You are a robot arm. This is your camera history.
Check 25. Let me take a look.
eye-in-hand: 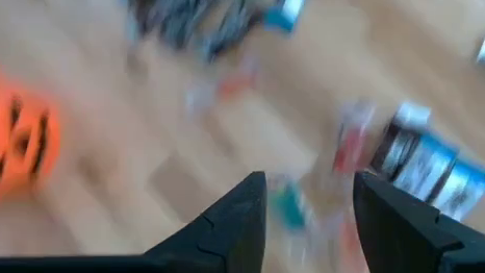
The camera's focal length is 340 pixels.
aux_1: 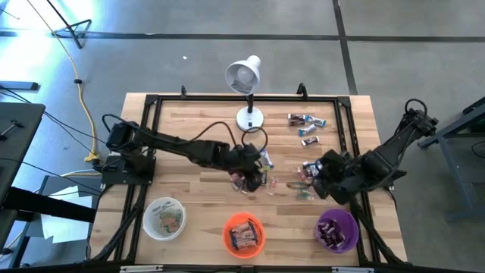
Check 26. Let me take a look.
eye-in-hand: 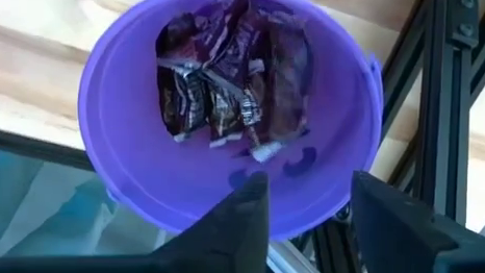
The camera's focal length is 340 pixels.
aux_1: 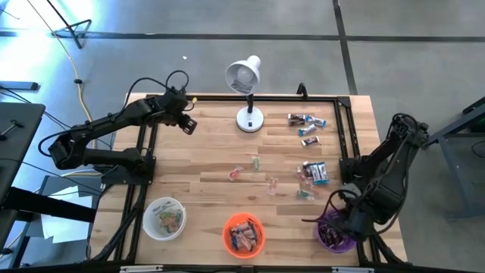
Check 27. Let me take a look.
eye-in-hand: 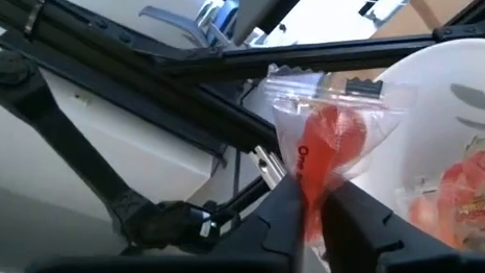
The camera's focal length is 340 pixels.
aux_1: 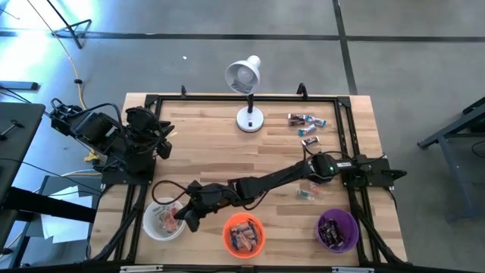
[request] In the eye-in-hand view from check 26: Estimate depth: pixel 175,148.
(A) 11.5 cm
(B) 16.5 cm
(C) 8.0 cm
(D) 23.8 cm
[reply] D
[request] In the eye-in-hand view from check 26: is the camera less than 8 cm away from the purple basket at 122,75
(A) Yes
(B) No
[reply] B
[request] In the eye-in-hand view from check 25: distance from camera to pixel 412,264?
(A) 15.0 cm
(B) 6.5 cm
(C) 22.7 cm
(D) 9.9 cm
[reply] B
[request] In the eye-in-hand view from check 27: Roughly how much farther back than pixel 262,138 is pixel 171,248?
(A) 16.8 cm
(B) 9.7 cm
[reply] A
